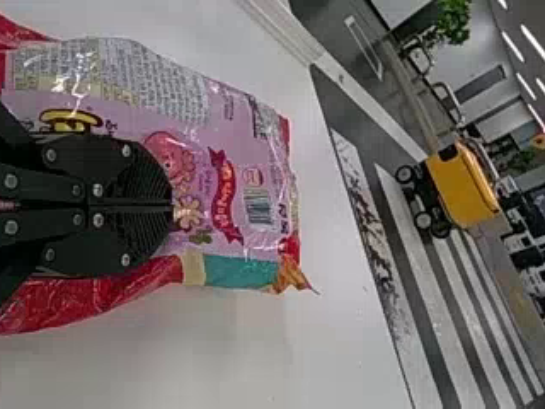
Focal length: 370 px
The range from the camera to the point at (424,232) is 3.66 m.
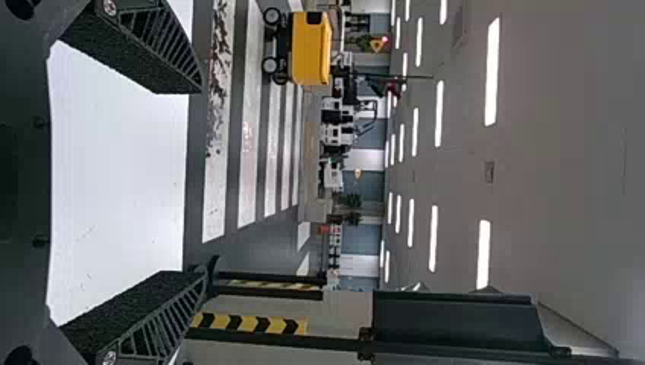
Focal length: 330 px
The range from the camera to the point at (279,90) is 4.42 m.
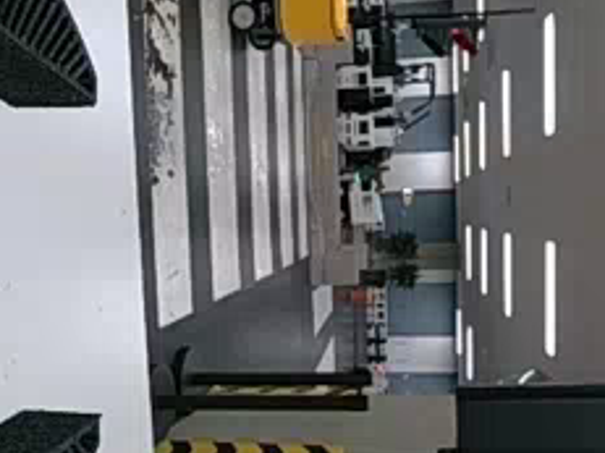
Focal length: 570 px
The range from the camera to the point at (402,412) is 2.64 m.
